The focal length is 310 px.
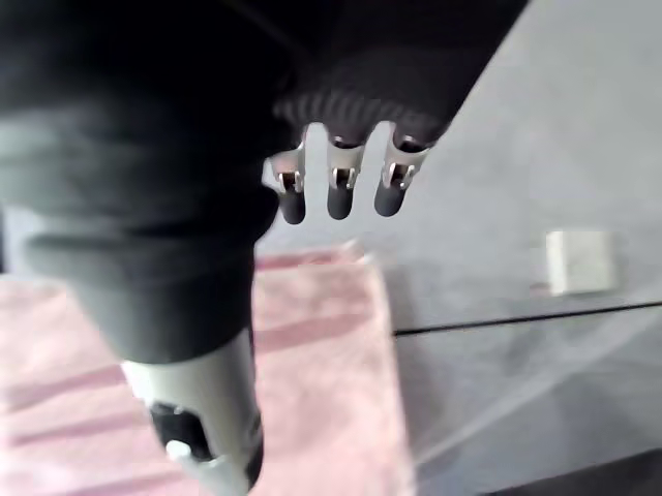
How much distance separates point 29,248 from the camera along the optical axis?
52 mm

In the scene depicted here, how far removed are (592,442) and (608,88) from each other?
54.6 cm

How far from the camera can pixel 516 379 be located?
0.423 meters

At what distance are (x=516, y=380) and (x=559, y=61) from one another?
48.7cm

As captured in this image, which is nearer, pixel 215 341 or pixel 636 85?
pixel 215 341

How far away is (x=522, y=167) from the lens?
44.7cm

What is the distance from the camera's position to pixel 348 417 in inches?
12.30

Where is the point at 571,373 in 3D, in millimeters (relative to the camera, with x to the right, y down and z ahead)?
(353, 163, 438)

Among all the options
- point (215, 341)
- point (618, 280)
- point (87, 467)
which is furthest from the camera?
point (618, 280)

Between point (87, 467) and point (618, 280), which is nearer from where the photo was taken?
point (87, 467)

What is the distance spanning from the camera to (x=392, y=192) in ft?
0.522

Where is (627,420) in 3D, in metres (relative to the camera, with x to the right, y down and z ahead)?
(0.451, 0.239, 0.448)

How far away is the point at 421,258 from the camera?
16.13 inches

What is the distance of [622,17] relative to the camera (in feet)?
1.688

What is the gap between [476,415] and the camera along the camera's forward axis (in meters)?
0.409

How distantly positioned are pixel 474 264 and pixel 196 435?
419mm

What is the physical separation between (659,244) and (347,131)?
26.17 inches

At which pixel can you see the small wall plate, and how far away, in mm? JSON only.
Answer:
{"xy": [580, 261], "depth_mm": 454}
